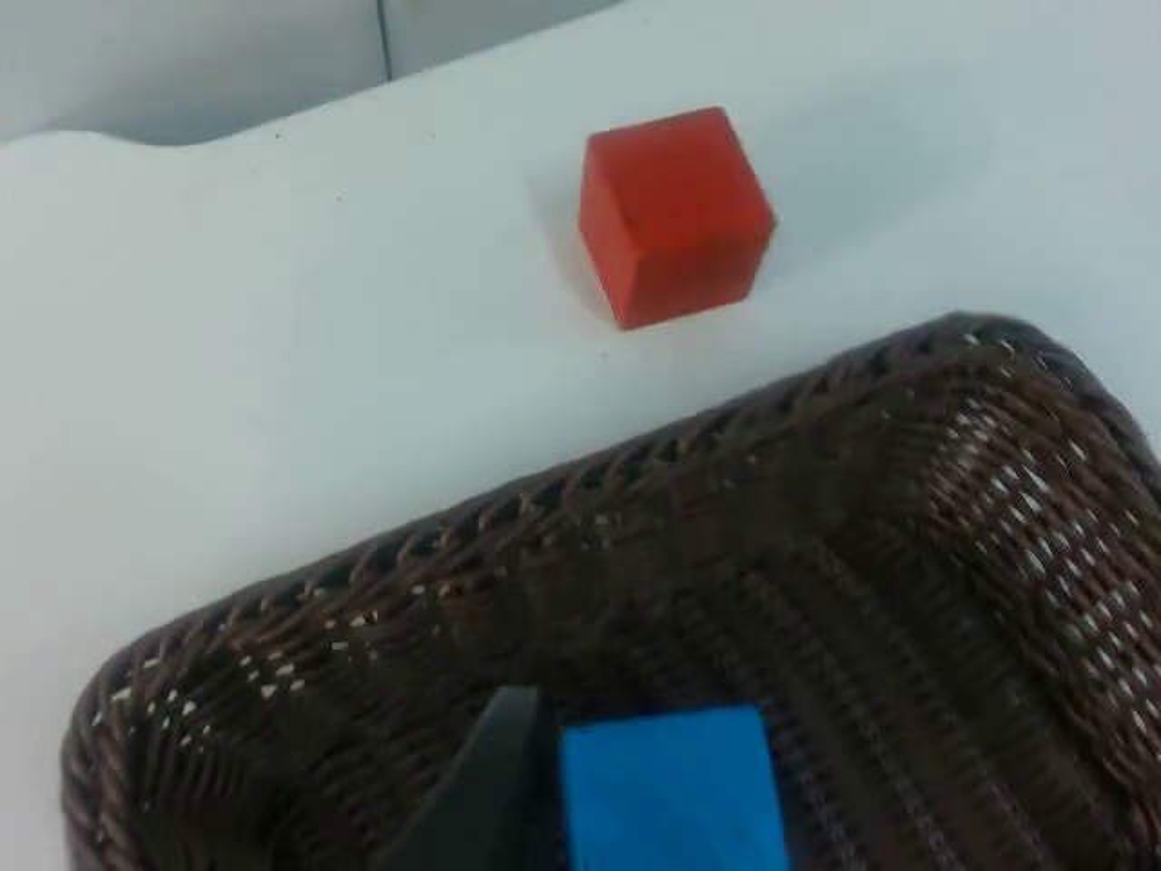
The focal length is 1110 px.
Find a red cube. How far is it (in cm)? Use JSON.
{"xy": [675, 215], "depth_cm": 35.5}
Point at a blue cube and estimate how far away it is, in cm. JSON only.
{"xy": [672, 795], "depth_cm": 26.5}
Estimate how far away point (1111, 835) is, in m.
0.321
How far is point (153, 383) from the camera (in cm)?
37.3
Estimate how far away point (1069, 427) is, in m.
0.317
